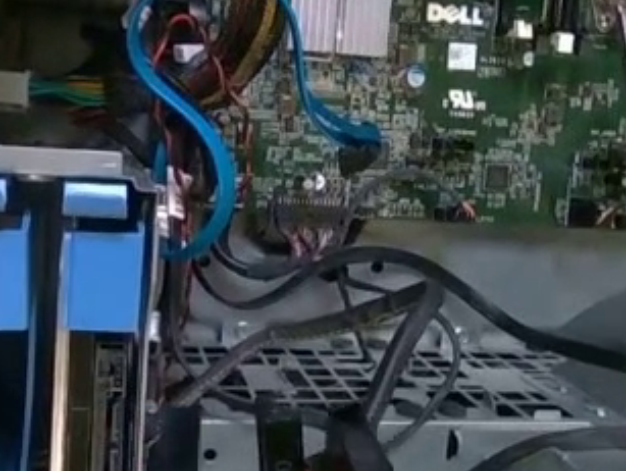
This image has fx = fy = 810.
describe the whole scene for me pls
It's the inside of an opened desktop computer, with a green Dell circuit board across the top and blue plastic parts that look like drive caddies on the left. Blue, black and red cables run through the middle. Below the board is a grey metal chassis with a perforated grille and dark cables lying over it.
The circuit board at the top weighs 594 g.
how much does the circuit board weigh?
The circuit board weighs 594 g.
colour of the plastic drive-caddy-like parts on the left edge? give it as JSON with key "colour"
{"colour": "blue"}
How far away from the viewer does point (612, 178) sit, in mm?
Approx. 399 mm.
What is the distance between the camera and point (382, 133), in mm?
Approx. 363 mm.
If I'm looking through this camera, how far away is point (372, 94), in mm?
Approx. 359 mm.
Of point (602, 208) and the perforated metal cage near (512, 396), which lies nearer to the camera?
The perforated metal cage near (512, 396).
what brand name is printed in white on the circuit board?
DELL
